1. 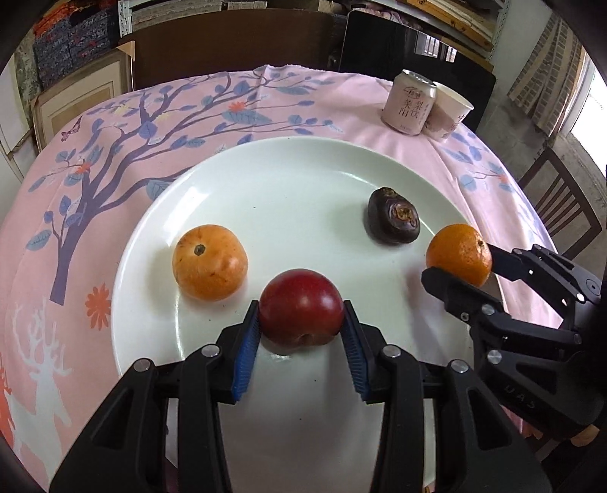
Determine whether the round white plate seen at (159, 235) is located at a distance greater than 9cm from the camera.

Yes

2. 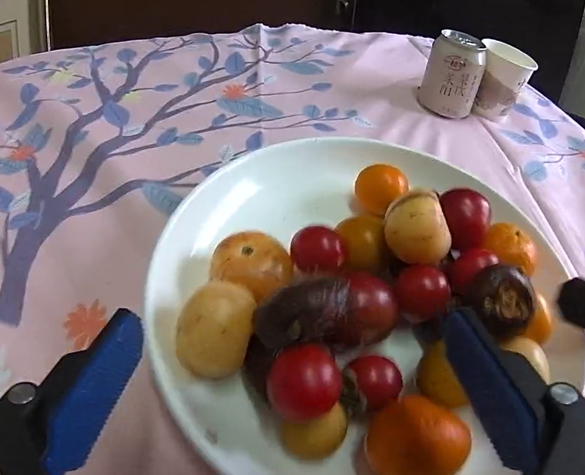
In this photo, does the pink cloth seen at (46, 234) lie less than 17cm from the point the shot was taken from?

No

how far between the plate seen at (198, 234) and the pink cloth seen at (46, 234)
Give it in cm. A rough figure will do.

About 12cm.

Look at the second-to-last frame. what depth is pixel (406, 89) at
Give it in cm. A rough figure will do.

23cm.

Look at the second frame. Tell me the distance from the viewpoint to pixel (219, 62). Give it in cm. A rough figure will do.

That's 42cm.

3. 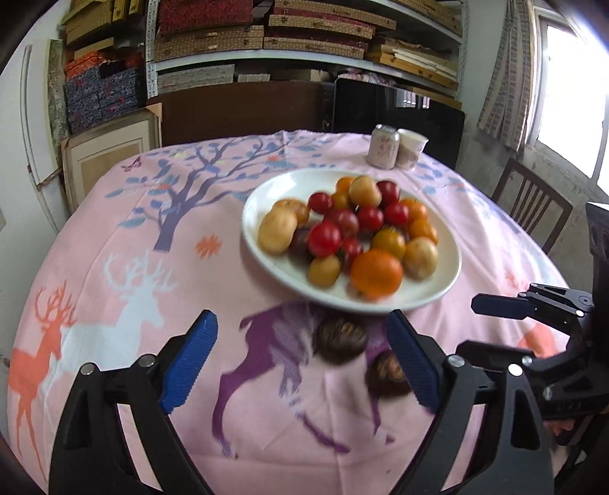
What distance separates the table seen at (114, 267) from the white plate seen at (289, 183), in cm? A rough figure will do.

Looks like 25cm.

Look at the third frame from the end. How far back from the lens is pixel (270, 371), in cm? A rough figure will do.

12cm, roughly.

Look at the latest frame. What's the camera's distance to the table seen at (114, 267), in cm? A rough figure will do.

Somewhere near 21cm.

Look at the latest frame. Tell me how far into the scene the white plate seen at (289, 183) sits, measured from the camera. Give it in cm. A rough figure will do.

About 32cm.

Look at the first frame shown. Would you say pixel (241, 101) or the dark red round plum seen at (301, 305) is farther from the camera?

Pixel (241, 101), by depth.

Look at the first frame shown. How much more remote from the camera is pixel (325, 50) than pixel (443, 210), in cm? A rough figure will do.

Estimated 55cm.

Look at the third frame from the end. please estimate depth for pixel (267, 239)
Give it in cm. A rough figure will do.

It's 16cm away.

